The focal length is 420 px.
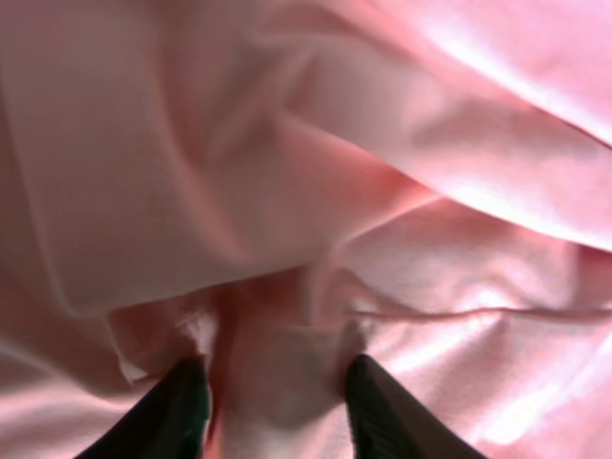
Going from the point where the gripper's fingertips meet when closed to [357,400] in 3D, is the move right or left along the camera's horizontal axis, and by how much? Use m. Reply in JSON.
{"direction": "right", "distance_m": 0.018}

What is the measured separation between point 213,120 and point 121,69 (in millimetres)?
19

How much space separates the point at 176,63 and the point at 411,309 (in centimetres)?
7.7

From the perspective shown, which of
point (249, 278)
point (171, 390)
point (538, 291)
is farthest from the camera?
point (538, 291)

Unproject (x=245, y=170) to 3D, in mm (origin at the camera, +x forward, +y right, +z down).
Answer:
(87, -13, -13)

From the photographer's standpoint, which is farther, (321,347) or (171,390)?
(321,347)

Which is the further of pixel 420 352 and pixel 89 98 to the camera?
pixel 420 352

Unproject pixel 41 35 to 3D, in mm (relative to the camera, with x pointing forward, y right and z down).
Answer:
(68, -46, -34)

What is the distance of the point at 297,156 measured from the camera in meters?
0.09

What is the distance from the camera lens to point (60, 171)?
75mm

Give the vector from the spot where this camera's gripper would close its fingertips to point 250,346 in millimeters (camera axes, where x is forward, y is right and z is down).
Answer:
(2, -6, -6)

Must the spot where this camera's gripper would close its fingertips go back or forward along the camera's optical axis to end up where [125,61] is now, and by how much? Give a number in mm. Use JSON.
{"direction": "back", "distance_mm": 21}

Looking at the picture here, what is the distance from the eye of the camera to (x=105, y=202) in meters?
0.08

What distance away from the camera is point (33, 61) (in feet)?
0.23

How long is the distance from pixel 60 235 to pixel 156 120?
2.9cm

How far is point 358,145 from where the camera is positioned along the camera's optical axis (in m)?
0.09

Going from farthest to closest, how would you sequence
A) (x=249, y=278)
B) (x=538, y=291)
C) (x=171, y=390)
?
(x=538, y=291), (x=249, y=278), (x=171, y=390)

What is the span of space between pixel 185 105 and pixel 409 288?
67mm

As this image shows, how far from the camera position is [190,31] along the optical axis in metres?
0.08

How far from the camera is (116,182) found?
7.9 centimetres

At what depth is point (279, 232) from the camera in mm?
90

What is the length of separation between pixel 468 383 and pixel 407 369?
20mm

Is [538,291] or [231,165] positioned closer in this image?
[231,165]

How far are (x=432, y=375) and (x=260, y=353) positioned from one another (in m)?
0.05

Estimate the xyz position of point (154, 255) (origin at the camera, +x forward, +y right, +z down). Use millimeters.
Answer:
(83, -31, 5)

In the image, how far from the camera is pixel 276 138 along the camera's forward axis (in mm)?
87

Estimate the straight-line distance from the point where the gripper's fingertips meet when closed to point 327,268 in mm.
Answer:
28
